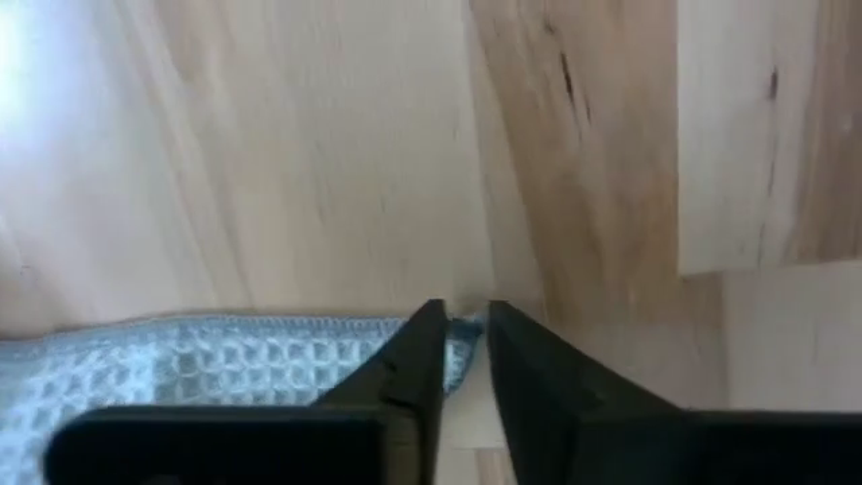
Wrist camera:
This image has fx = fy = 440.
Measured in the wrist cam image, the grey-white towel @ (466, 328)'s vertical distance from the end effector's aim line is 4 millimetres down.
